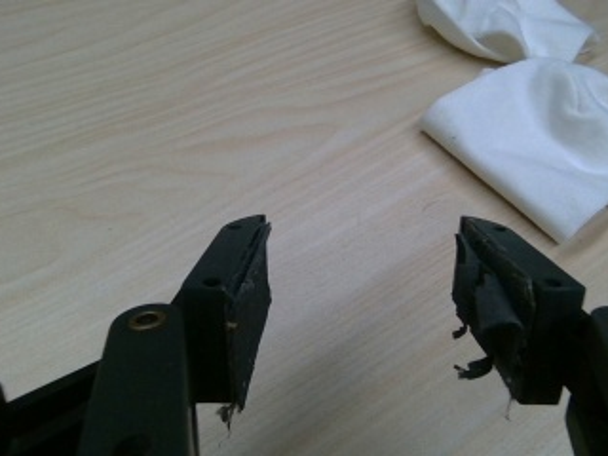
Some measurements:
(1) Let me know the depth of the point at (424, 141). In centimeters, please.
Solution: 19.2 cm
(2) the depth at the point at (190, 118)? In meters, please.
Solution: 0.196 m
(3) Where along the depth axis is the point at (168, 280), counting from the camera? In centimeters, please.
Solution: 15.0 cm
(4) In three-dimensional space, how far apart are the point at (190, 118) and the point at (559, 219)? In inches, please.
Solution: 6.5 in
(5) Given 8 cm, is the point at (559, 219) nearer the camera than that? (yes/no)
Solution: No
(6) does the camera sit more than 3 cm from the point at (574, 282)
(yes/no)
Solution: Yes
